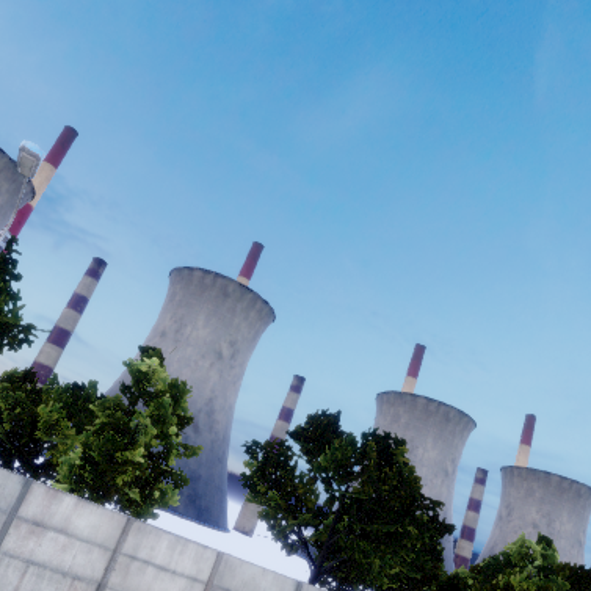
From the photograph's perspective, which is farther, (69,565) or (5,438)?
(5,438)

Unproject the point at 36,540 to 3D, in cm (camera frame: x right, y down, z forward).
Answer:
(-664, 634, 1172)

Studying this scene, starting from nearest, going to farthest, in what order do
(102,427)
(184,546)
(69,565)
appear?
(69,565), (184,546), (102,427)

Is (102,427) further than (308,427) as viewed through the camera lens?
No

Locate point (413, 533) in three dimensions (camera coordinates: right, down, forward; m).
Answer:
(4.43, 9.30, 19.06)

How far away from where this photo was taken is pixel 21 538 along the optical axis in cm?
1155

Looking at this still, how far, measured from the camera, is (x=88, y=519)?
12426 millimetres

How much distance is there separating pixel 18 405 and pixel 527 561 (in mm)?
39182

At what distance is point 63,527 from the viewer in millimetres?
12085

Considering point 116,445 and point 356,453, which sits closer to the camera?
point 116,445

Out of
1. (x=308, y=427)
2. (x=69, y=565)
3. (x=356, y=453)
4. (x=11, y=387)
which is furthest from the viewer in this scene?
(x=308, y=427)

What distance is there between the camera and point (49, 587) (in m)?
11.6

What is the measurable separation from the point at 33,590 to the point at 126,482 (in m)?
3.52

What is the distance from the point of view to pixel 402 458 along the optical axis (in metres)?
19.7

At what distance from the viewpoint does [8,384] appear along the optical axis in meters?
16.8

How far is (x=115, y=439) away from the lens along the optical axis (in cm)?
1387

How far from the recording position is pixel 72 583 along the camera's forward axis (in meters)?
11.9

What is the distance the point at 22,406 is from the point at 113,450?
17.1 feet

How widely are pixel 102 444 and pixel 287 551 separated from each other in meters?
9.61

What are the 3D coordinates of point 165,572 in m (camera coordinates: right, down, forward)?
(-3.66, 7.85, 13.08)

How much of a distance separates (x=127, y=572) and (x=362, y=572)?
9.62 meters

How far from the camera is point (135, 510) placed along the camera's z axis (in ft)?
49.4

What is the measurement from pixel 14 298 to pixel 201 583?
11.4 m
